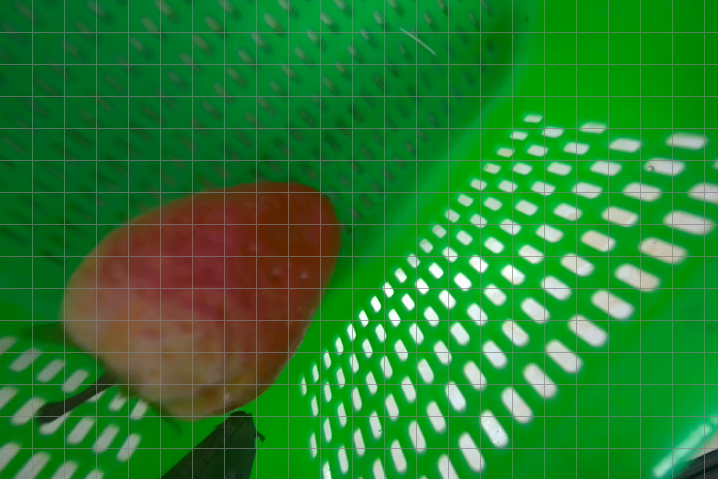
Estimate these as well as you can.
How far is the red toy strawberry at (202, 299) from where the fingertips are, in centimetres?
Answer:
around 6.4 centimeters
